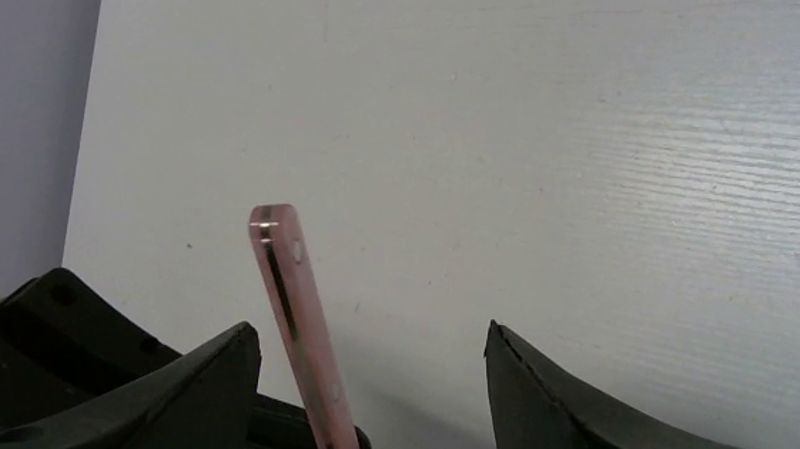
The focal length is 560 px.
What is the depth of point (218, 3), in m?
0.47
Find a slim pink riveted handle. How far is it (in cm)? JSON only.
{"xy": [275, 233], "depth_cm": 12.9}
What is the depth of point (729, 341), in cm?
23.3
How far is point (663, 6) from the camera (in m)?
0.26
